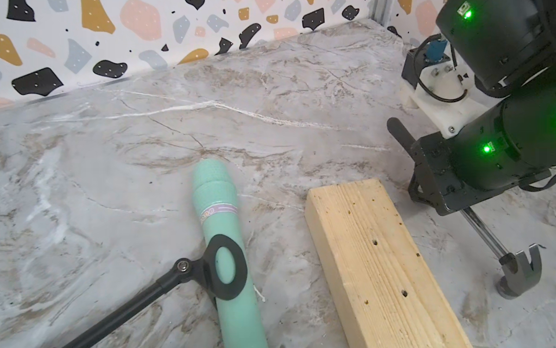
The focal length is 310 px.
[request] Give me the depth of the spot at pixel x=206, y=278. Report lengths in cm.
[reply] 25.8 cm.
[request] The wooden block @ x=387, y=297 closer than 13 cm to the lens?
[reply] No.
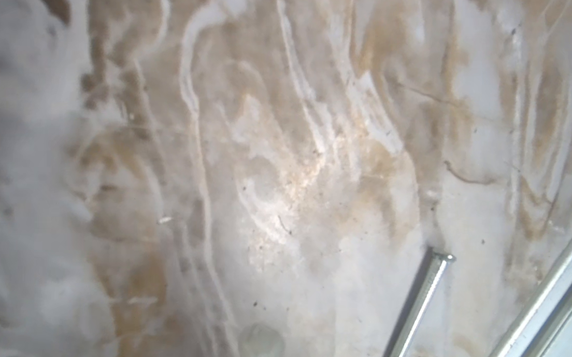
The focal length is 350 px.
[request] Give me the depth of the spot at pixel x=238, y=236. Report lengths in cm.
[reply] 8.6 cm.
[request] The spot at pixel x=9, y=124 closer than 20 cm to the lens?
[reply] Yes.
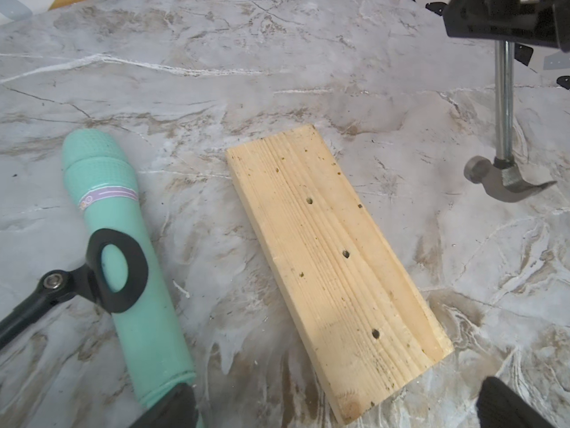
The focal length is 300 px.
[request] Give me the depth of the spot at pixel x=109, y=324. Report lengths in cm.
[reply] 22.8 cm.
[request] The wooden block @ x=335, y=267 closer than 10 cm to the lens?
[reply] No.
